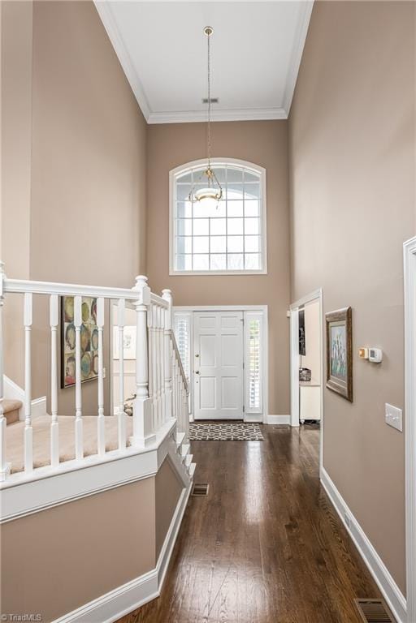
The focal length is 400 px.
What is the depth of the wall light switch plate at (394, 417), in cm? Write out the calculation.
Edge pixels: (385, 403), (402, 432)
Real span ≈ 19.2 cm
Apparent span = √((402 - 385)² + (432 - 403)²) = 34 px
Depth = focal length × real span / apparent span = 400 × 19.2 / 34 = 225.9 cm
